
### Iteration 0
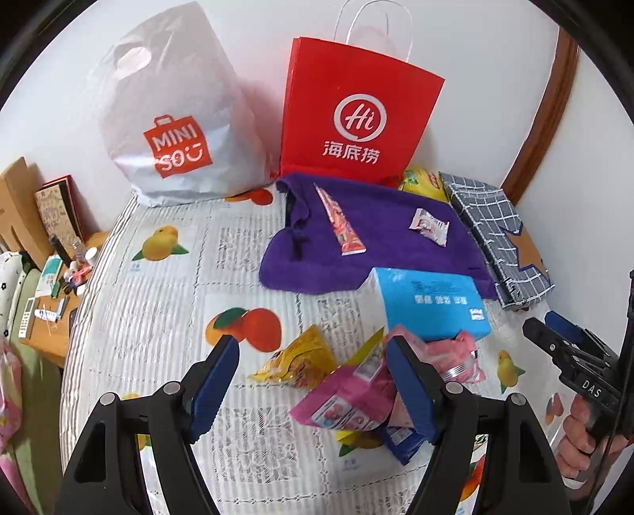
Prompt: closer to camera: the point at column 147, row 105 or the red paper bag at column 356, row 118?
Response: I'd say the point at column 147, row 105.

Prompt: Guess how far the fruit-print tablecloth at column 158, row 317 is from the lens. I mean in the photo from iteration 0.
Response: Around 0.235 m.

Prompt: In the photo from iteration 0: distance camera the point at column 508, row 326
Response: Roughly 0.315 m from the viewpoint.


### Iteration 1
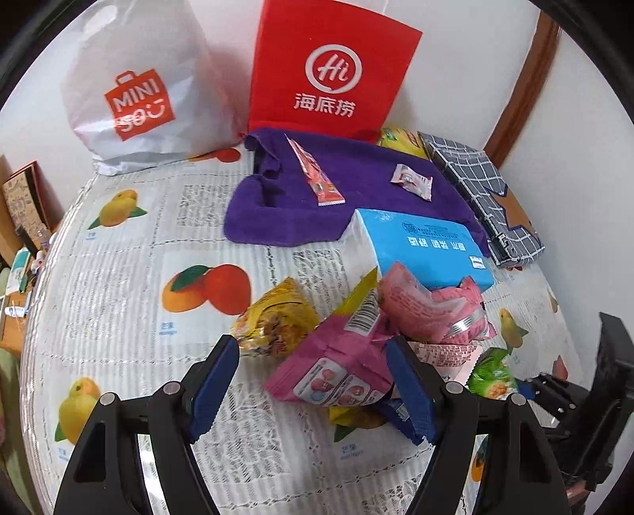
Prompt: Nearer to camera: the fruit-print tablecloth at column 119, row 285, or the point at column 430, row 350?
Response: Pretty sure it's the point at column 430, row 350.

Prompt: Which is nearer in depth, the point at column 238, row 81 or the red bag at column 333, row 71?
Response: That would be the red bag at column 333, row 71.

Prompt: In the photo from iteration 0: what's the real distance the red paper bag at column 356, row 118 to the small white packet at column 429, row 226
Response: Around 0.220 m.

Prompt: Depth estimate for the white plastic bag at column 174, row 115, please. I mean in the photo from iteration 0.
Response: Depth: 0.223 m.

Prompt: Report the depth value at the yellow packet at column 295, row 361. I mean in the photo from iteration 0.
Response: Approximately 0.184 m.

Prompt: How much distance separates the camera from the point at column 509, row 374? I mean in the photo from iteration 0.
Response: The camera is 0.257 m from the point at column 509, row 374.

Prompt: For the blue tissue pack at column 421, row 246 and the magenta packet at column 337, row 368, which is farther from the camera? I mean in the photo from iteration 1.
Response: Looks like the blue tissue pack.

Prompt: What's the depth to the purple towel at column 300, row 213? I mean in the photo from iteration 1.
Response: It's roughly 0.225 m from the lens.

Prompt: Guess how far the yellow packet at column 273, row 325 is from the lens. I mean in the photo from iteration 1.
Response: It's 0.144 m away.

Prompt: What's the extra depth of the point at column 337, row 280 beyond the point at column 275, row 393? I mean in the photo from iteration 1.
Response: by 0.112 m

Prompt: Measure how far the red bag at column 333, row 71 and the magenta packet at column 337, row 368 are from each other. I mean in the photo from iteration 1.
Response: I get 0.375 m.

